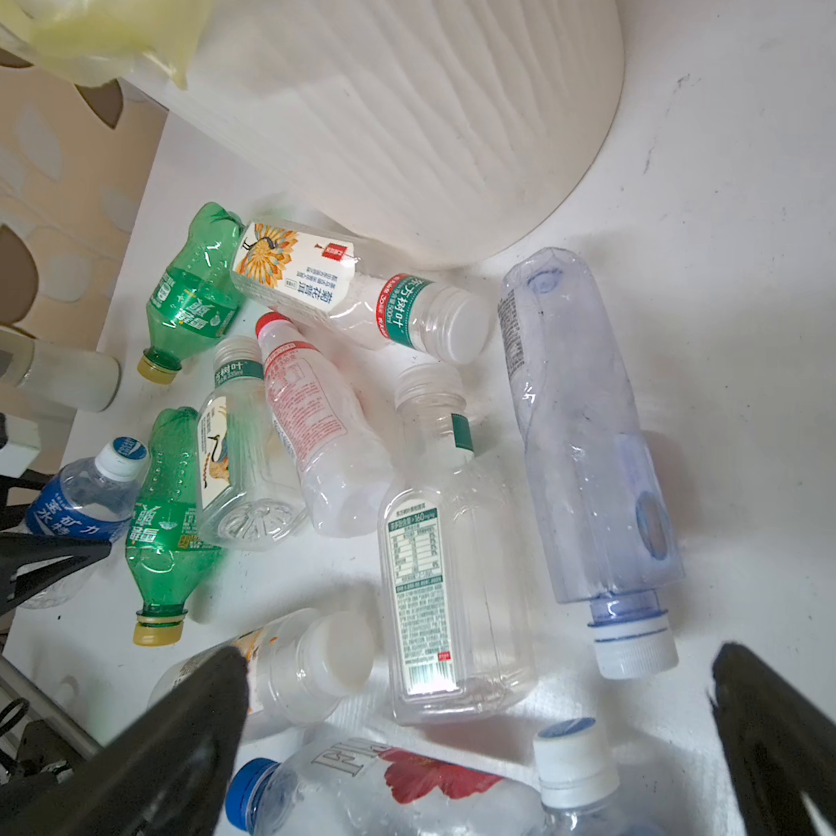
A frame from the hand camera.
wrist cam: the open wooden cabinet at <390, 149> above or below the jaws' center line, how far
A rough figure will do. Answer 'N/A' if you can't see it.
N/A
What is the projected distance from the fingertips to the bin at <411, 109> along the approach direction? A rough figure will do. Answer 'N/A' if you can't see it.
18 cm
